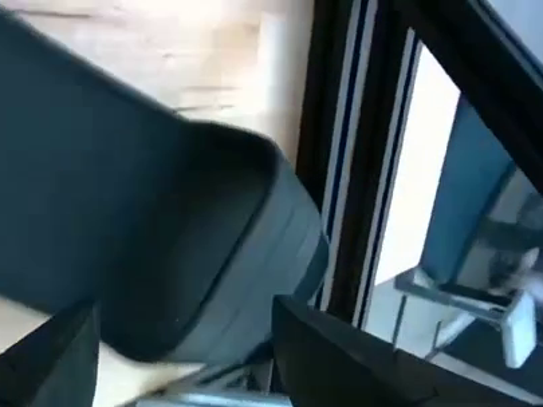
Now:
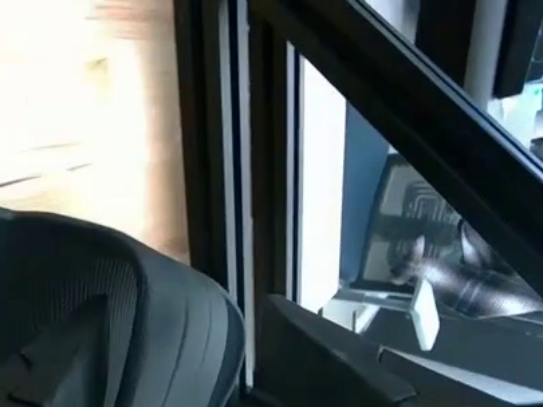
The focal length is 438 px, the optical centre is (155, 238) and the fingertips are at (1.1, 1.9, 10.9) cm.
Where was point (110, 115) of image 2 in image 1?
[254, 69]
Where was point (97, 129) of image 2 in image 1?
[243, 79]
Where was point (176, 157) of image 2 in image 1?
[296, 109]
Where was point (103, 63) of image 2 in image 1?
[257, 28]
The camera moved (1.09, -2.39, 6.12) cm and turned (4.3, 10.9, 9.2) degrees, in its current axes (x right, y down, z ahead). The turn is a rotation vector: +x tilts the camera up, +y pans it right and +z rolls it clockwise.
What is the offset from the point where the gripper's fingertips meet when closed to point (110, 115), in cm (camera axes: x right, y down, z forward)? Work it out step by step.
In image 1: (254, 69)
Lens distortion: small
With the camera's turn undone = (254, 69) rotated by (-4.3, -10.9, -9.2) degrees = (144, 102)
Disparity in x = 144 - 110 = 34 px
Pixels from centre = 144 - 155 = -11 px
Depth = (focal length * move right - pixels from centre * move ahead) / disparity = (438 * 1.09 - (-11) * 6.12) / 34 = (477.42 - (-67.32)) / 34 = 544.74 / 34 = 16.0 cm
Right of the camera = (x - centre x) * depth / focal length = (110 - 155) * 16.0 / 438 = -1.6 cm
Down from the camera = (y - centre y) * depth / focal length = (115 - 238) * 16.0 / 438 = -4.5 cm
Offset = (right, down, depth) - fingertips = (-1.6, -4.5, 16.0) - (1.1, 1.9, 10.9) = (-2.7, -6.4, 5.1) cm
Would closing now pinch that exact spot? no
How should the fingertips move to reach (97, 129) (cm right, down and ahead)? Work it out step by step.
In image 1: (243, 79)
Lens distortion: small
With the camera's turn undone = (243, 79) rotated by (-4.3, -10.9, -9.2) degrees = (135, 112)
Disparity in x = 135 - 97 = 38 px
Pixels from centre = 135 - 155 = -20 px
Depth = (focal length * move right - pixels from centre * move ahead) / disparity = (438 * 1.09 - (-20) * 6.12) / 38 = (477.42 - (-122.4)) / 38 = 599.82 / 38 = 15.8 cm
Right of the camera = (x - centre x) * depth / focal length = (97 - 155) * 15.8 / 438 = -2.1 cm
Down from the camera = (y - centre y) * depth / focal length = (129 - 238) * 15.8 / 438 = -3.9 cm
Offset = (right, down, depth) - fingertips = (-2.1, -3.9, 15.8) - (1.1, 1.9, 10.9) = (-3.2, -5.8, 4.9) cm
Would closing now pinch that exact spot? no
